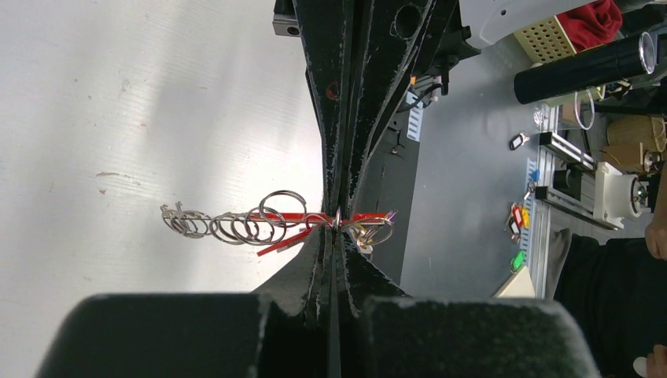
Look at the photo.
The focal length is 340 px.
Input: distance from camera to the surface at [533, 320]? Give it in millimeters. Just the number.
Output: 32
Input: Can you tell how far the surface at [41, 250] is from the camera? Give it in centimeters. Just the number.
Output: 28.4
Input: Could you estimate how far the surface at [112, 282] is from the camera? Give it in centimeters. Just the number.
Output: 31.1
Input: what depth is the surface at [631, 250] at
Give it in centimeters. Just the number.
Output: 88.0
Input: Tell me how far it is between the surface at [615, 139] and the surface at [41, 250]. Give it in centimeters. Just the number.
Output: 401.0
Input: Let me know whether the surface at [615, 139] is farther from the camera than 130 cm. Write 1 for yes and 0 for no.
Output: 1
